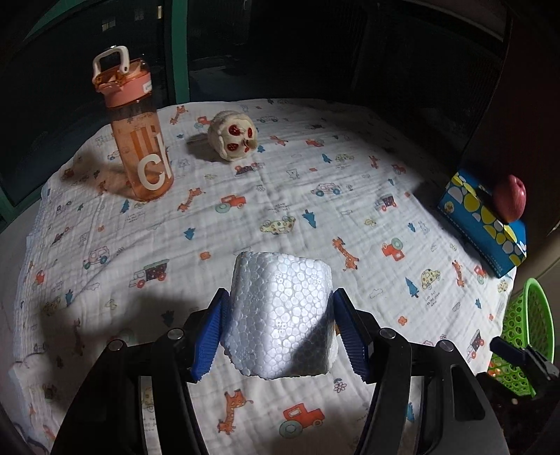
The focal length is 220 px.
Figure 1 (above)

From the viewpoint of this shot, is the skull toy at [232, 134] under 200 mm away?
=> No.
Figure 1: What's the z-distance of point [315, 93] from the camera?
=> 574 mm.
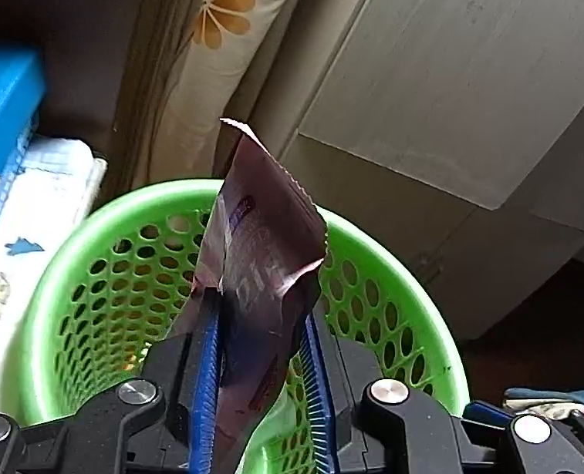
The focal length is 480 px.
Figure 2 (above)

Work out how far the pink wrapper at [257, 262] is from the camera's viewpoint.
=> 107 mm.
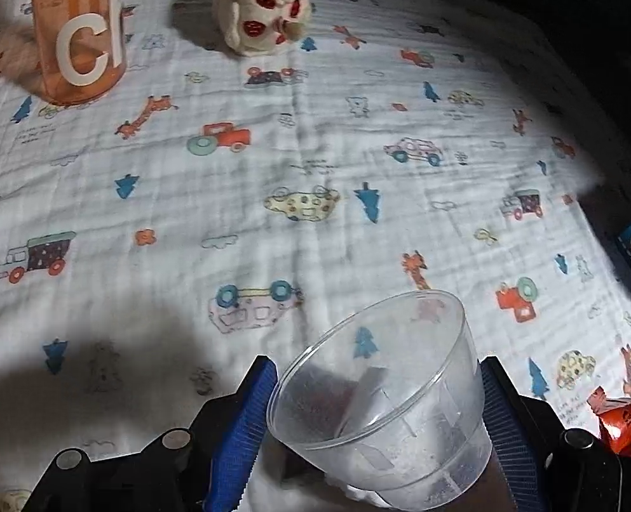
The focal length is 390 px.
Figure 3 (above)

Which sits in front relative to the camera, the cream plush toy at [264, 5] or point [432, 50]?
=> The cream plush toy at [264, 5].
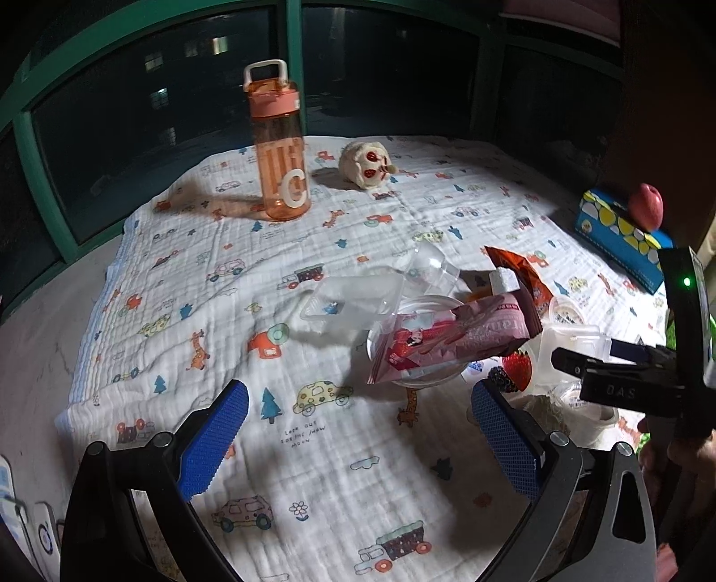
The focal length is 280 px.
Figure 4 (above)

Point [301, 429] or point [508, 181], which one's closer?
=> Point [301, 429].
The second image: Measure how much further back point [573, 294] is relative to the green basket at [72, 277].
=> 1291 mm.
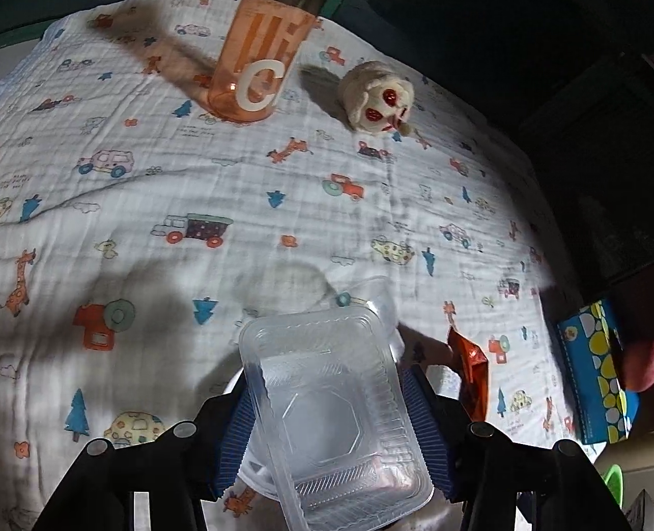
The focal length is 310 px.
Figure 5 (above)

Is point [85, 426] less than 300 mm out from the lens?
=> Yes.
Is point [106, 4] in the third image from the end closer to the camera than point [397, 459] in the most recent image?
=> No.
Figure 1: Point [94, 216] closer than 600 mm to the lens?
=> Yes.
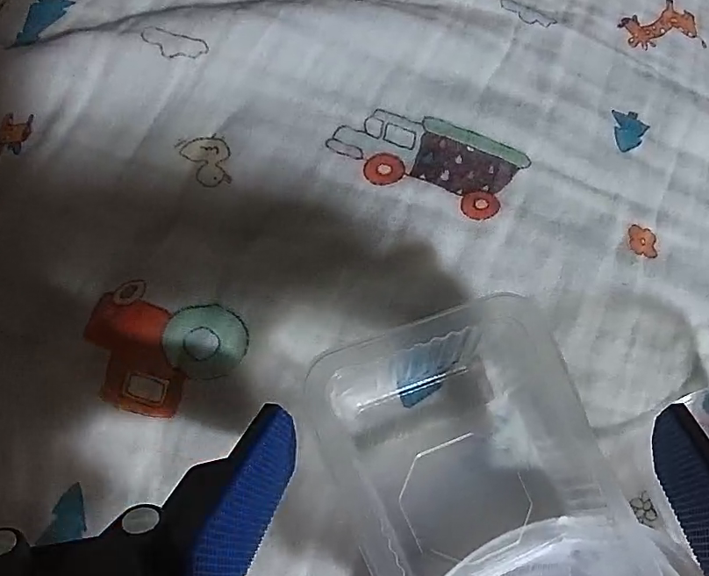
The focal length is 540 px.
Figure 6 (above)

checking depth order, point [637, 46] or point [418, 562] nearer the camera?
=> Point [418, 562].
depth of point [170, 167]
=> 143 mm.
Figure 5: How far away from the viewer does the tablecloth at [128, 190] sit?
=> 199 mm.
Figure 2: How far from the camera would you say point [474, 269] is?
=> 901 mm.
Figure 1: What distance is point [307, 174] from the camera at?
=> 358 mm.
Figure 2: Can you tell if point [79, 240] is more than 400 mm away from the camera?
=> No.
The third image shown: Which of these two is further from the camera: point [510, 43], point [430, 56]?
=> Point [510, 43].
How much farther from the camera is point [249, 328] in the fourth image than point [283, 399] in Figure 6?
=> 122 mm.
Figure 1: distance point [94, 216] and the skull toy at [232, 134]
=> 273 mm.
